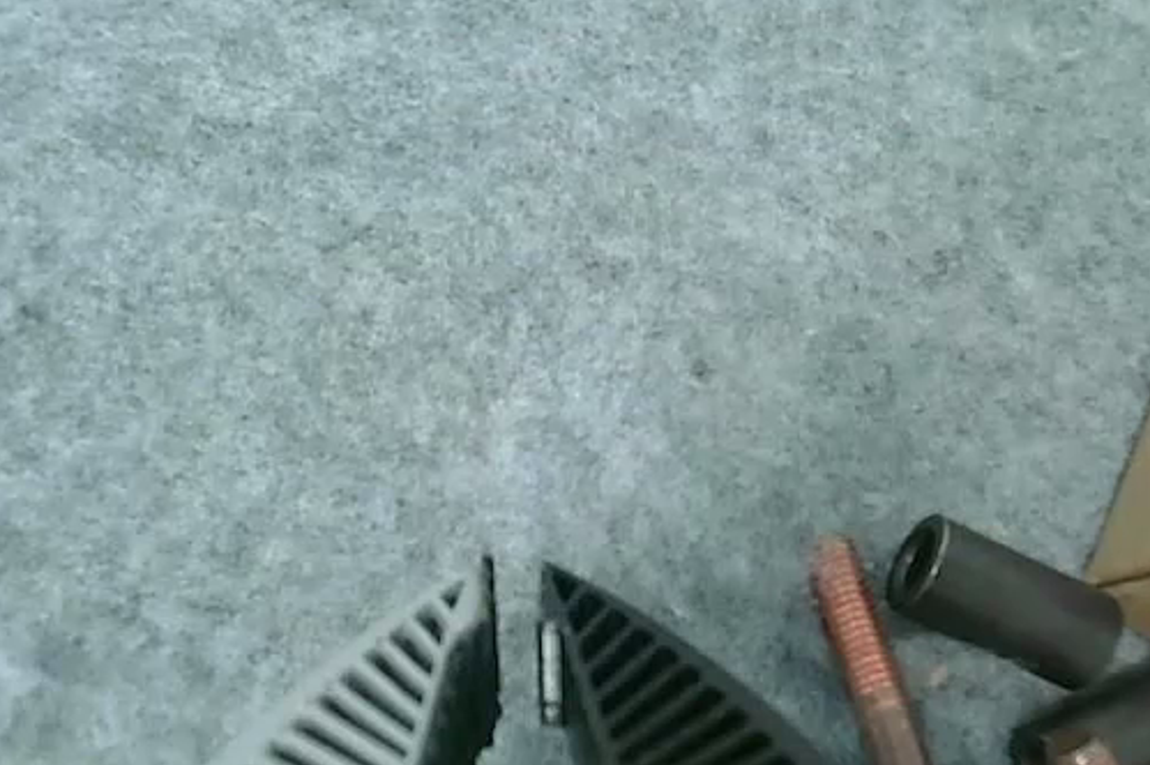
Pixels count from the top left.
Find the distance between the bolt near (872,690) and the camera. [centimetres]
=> Around 16.0 centimetres.
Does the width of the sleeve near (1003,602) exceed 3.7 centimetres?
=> Nope.
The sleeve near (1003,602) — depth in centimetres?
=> Around 16.1 centimetres.
